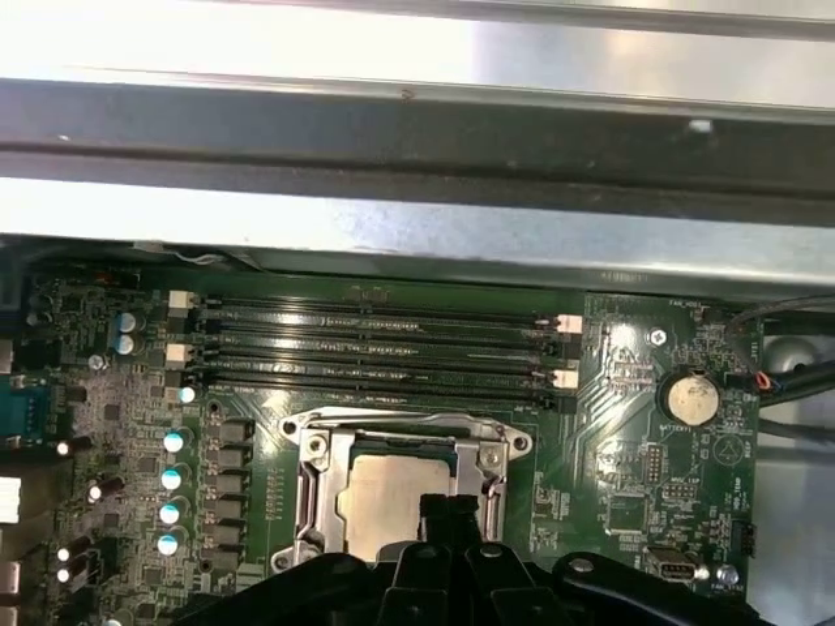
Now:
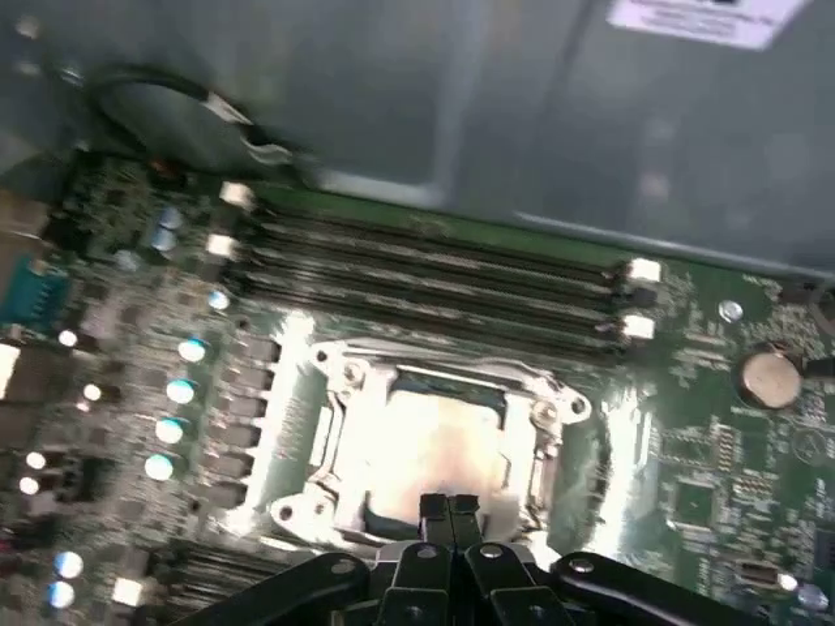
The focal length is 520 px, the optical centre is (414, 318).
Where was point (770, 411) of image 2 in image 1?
[692, 426]
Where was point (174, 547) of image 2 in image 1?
[195, 601]
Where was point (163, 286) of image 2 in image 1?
[136, 381]
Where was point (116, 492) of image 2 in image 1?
[138, 563]
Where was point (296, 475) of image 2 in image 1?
[285, 532]
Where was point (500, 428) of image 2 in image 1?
[451, 475]
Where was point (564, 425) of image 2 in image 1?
[508, 462]
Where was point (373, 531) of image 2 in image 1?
hidden
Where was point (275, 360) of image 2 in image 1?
[249, 436]
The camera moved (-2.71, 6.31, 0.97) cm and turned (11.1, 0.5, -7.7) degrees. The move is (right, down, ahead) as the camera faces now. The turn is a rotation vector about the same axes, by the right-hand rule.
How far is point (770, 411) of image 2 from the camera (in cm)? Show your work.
In image 1: (692, 426)
Lens distortion: small
Without the rotation = (692, 426) rotated by (-11.1, -0.5, 7.7) degrees = (680, 575)
Disparity in y = 575 - 411 = 164 px
Pixels from centre = 575 - 318 = 257 px
Depth = (focal length · move down - pixels from centre · move ahead) / disparity = (520 · 6.31 - 257 · 0.97) / 164 = (3281.2 - 249.29) / 164 = 3031.91 / 164 = 18.5 cm
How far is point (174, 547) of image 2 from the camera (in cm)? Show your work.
In image 1: (195, 601)
Lens distortion: small
Without the rotation = (195, 601) rotated by (-11.1, -0.5, 7.7) degrees = (111, 711)
Disparity in y = 711 - 547 = 164 px
Pixels from centre = 711 - 318 = 393 px
Depth = (focal length · move down - pixels from centre · move ahead) / disparity = (520 · 6.31 - 393 · 0.97) / 164 = (3281.2 - 381.21) / 164 = 2899.99 / 164 = 17.7 cm
